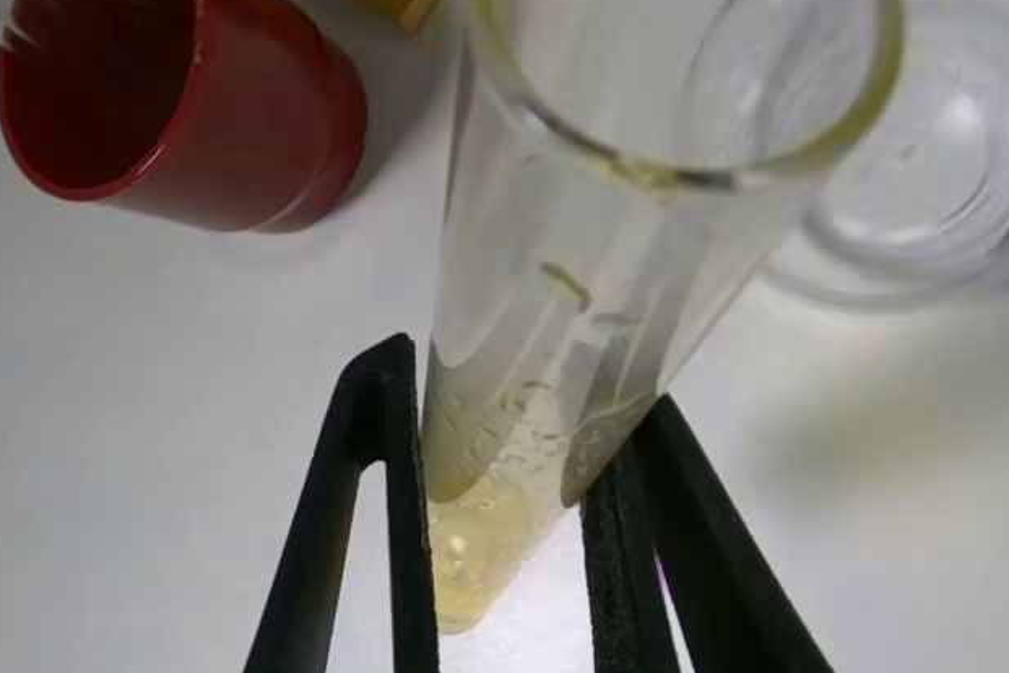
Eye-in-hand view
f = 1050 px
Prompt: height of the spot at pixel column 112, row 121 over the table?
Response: Approximately 0.061 m.

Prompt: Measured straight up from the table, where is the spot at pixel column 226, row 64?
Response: Approximately 0.082 m.

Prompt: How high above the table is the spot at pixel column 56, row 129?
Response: Approximately 0.079 m.

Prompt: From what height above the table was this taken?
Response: Approximately 0.294 m.

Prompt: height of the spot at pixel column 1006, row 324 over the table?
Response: Approximately 0.000 m.

